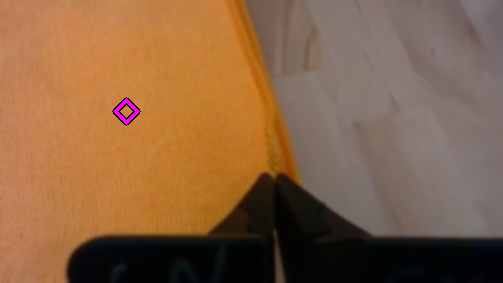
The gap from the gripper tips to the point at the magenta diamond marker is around 85 mm.
